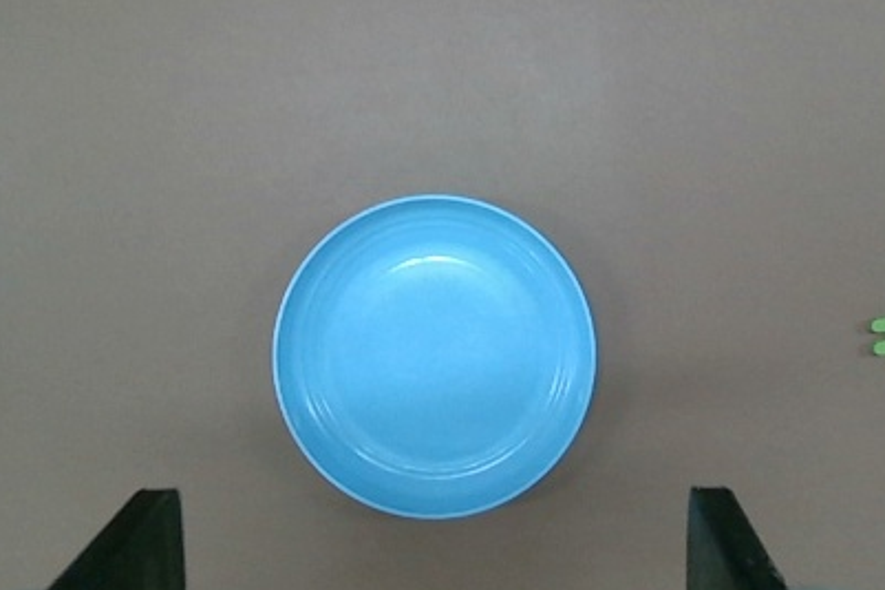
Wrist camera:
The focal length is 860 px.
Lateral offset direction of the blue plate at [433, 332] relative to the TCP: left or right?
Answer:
Left.
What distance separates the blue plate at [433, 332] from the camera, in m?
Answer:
0.545 metres.
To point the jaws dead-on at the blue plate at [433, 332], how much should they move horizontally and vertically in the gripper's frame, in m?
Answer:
Left 0.028 metres; down 0.067 metres.
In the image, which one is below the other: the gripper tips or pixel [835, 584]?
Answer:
Pixel [835, 584].
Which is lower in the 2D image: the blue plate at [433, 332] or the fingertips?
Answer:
The fingertips.
